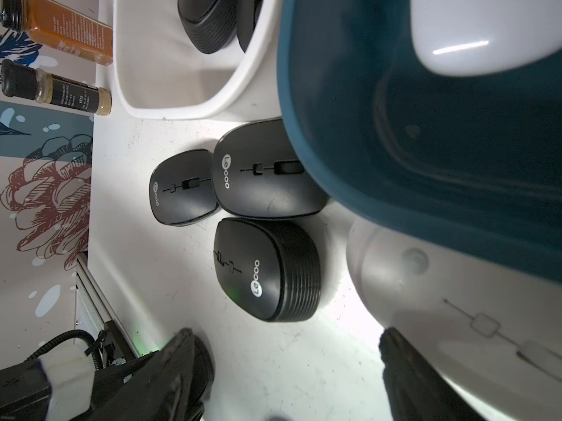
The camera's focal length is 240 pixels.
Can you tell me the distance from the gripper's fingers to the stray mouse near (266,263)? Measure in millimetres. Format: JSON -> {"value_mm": 49}
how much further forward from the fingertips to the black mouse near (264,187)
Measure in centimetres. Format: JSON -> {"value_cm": 6.9}
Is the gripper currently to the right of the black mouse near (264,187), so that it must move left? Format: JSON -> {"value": true}
